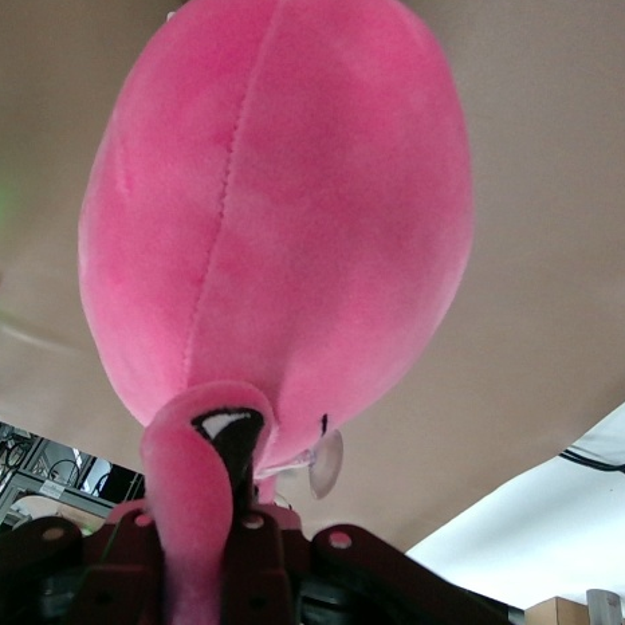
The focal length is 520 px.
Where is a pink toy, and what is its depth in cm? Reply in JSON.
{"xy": [275, 219], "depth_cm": 14.6}
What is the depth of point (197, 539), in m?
0.110
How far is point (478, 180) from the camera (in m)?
0.488
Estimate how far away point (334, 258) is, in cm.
15.0
